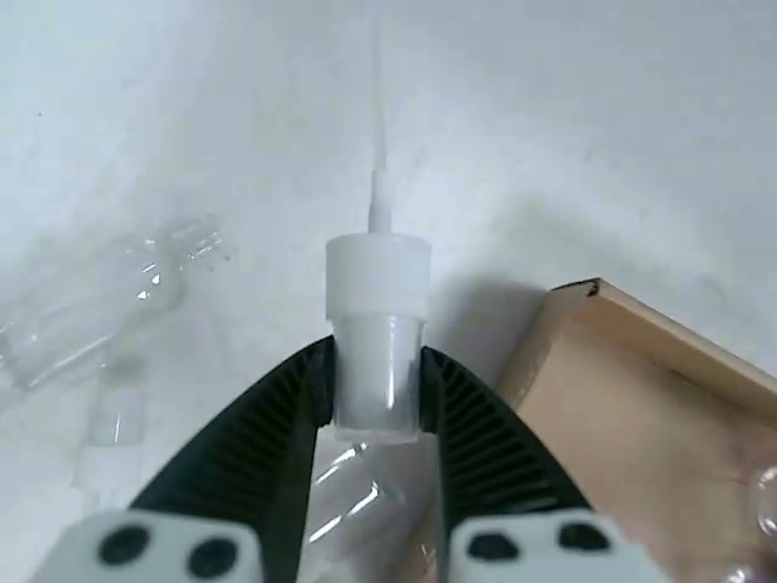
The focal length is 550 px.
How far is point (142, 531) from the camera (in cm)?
7.5
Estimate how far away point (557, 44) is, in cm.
22.9
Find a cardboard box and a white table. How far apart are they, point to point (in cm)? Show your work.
Cardboard box: at (631, 366), depth ≈ 22.2 cm
White table: at (607, 122), depth ≈ 22.8 cm
Offset in the image plane ≈ 10.1 cm
Depth offset = 22.8 − 22.2 = 0.6 cm
Total distance = √(offset in the image plane² + depth offset²) = √(10.1² + 0.6²) = 10.1 cm
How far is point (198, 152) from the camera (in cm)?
22.6
